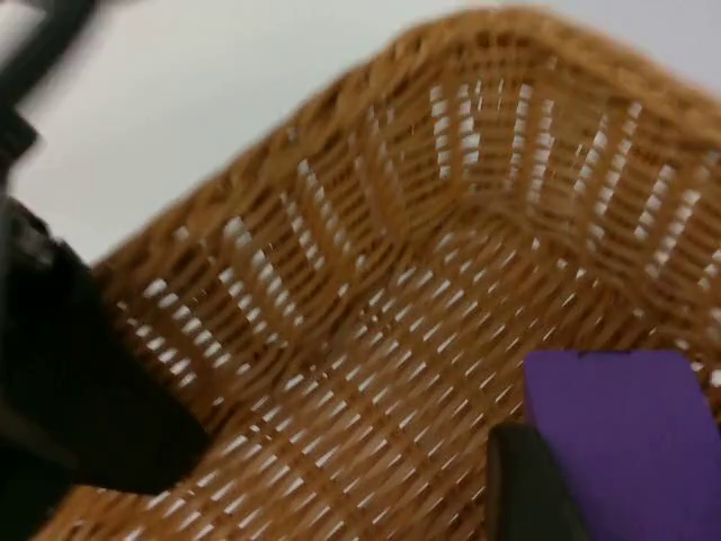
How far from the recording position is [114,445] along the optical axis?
187 millimetres

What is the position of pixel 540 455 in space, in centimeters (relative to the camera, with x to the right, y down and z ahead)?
(2.6, 2.4, 10.0)

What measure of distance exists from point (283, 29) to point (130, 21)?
0.447ft

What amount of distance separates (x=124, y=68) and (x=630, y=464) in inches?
20.92

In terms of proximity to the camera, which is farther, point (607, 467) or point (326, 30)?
point (326, 30)

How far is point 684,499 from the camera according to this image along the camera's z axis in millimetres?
103

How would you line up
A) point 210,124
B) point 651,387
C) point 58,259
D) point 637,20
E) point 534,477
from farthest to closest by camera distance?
point 210,124 > point 637,20 > point 58,259 > point 651,387 > point 534,477

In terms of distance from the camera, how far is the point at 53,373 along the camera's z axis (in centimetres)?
16.6

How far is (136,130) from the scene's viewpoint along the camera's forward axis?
0.511 meters

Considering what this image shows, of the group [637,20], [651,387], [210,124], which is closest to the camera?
[651,387]

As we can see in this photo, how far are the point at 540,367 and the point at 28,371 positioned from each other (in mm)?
116

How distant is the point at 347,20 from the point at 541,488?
0.508 m

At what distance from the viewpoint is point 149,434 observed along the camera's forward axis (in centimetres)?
19.6

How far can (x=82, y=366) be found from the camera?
0.173 m

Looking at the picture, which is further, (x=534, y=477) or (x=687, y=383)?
(x=687, y=383)

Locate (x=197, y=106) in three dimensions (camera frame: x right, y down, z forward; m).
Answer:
(-0.120, -0.137, 0.515)

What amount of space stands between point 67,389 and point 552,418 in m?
0.118

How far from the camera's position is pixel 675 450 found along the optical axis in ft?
0.355

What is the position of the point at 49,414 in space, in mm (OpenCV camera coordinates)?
(-75, 30, 169)

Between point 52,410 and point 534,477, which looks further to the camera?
point 52,410

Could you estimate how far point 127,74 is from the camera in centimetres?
54.0

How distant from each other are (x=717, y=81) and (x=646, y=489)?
34.0 centimetres

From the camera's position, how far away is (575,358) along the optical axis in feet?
0.405
